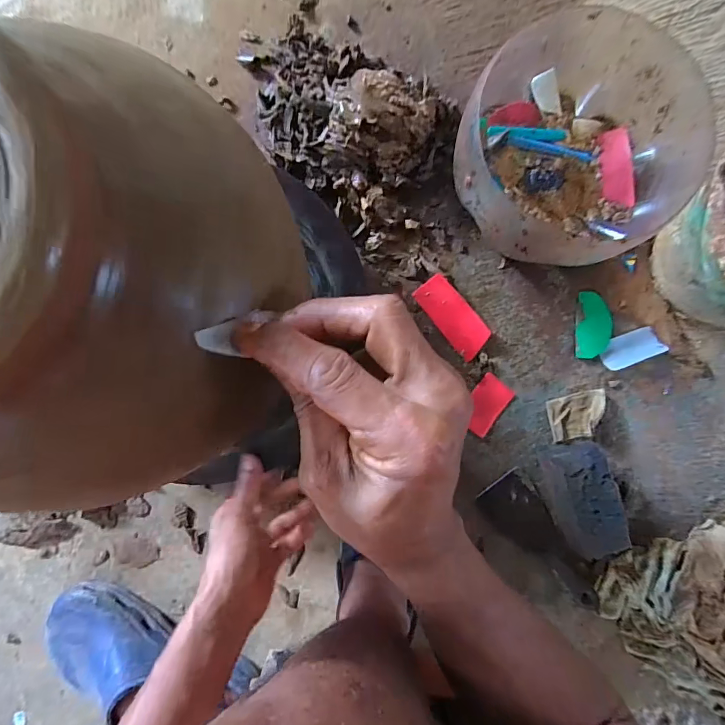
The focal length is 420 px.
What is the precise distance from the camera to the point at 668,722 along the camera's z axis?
20.69 inches

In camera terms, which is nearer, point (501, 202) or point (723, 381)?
point (501, 202)

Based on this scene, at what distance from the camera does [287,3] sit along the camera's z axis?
527mm

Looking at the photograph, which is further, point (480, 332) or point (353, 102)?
point (480, 332)

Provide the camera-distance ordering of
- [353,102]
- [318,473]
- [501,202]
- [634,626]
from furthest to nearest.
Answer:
[634,626] > [353,102] > [501,202] > [318,473]

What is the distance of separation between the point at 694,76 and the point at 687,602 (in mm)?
568

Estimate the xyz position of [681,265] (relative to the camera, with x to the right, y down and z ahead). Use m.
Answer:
(0.362, -0.110, 0.475)

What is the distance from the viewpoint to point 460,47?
538mm

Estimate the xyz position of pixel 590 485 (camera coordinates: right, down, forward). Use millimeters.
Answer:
(258, 139, 476)

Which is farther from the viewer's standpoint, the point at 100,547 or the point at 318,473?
the point at 100,547

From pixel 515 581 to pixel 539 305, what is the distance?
1.144 feet

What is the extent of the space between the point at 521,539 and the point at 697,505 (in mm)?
228

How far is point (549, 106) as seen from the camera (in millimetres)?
517

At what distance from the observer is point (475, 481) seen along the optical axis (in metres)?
0.53

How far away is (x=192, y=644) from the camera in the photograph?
1.082 feet

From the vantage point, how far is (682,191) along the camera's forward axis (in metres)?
0.45

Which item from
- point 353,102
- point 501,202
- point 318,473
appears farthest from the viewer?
point 353,102

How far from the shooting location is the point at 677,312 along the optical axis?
0.54m

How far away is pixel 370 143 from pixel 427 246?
137 mm

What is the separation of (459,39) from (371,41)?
11.5 centimetres

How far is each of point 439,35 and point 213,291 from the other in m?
0.55

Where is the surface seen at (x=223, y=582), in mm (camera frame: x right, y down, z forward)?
(-118, 186, 357)

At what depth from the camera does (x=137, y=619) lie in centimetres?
49.4
